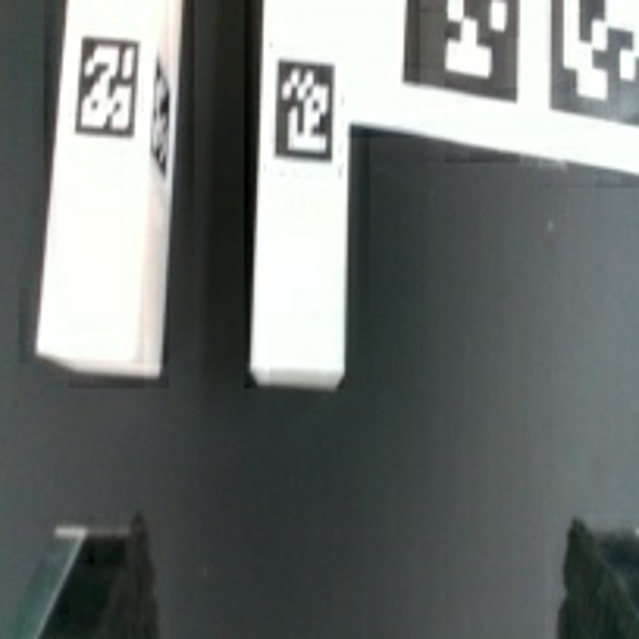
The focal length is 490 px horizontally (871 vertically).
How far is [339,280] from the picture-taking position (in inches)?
6.35

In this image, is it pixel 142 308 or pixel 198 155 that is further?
pixel 198 155

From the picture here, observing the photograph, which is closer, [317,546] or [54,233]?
[54,233]

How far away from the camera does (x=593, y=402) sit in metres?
0.192

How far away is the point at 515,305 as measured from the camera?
0.637 feet

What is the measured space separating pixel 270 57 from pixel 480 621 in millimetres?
136

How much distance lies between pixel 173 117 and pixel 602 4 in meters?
0.179

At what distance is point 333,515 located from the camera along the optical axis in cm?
18.5

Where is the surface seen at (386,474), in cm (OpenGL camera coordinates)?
(2.5, -3.3, -18.7)

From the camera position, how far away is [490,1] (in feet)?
0.670

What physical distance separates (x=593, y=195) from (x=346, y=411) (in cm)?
11.2

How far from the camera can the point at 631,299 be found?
0.643 feet

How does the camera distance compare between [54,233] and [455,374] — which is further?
[455,374]

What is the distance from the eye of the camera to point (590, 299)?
19.6 centimetres

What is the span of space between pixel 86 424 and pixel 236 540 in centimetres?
6.1

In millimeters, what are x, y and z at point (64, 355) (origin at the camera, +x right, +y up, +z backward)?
(-80, -6, -157)

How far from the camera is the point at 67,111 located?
16.3 cm

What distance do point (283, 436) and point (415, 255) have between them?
0.065 metres

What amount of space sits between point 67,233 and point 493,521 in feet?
0.523

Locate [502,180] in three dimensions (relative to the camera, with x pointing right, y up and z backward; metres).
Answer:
(0.074, 0.032, -0.198)

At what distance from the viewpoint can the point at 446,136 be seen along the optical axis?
0.198 meters
